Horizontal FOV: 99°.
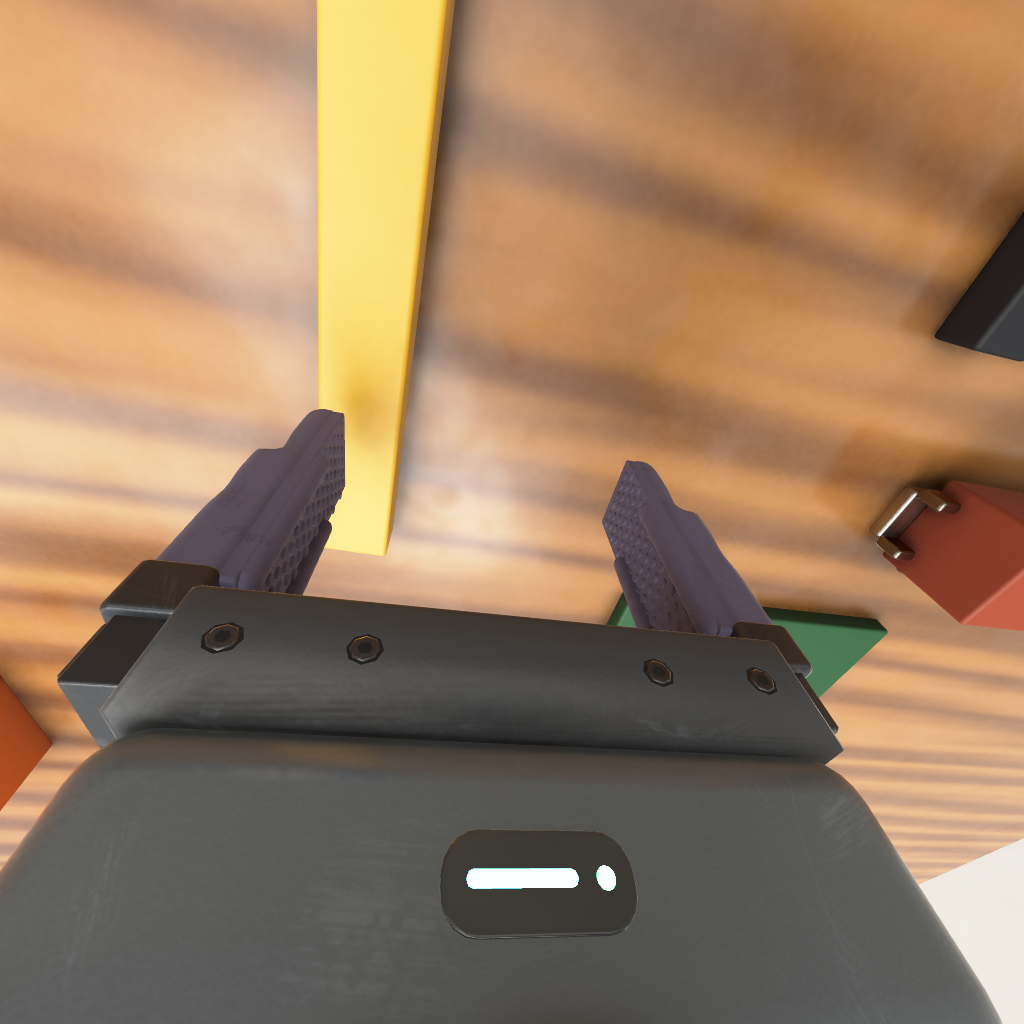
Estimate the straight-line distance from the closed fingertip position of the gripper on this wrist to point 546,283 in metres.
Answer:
0.073

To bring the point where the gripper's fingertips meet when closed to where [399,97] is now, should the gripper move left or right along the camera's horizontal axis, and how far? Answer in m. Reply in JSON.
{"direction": "left", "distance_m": 0.020}

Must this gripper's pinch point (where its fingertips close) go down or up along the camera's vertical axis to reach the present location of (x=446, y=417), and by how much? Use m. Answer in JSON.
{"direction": "up", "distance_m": 0.027}

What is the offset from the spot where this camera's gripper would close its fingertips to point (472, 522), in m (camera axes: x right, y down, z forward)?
(-0.011, 0.019, 0.068)

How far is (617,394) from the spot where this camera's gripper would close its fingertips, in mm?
73

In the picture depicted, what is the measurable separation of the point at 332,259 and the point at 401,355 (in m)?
0.033

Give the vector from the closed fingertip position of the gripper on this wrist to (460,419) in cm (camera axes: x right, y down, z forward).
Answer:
(-1.3, -2.6, 3.5)

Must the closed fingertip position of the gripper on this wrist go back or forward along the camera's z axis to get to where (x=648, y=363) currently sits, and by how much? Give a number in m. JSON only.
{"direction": "forward", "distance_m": 0.026}

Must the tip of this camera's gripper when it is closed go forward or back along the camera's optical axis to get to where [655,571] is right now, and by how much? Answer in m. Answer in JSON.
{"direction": "back", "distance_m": 0.030}

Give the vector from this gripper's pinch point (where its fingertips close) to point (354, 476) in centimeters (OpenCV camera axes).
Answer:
(-5.5, 0.0, 2.3)

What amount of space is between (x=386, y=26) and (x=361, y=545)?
166 millimetres

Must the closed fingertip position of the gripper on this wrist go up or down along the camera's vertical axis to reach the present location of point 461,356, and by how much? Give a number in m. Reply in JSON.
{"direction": "up", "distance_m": 0.048}

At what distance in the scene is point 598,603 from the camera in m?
0.261

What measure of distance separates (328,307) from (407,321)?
0.98 inches

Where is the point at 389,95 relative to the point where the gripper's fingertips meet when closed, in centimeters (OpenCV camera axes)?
(-2.2, -9.3, -4.1)

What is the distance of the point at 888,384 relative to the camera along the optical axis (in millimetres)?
190

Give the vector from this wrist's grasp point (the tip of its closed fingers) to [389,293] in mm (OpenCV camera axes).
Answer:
(-30, -56, -15)

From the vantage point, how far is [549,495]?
0.213m

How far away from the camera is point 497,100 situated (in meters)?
0.130

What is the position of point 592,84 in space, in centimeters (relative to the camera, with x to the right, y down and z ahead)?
(2.4, -12.7, 12.9)
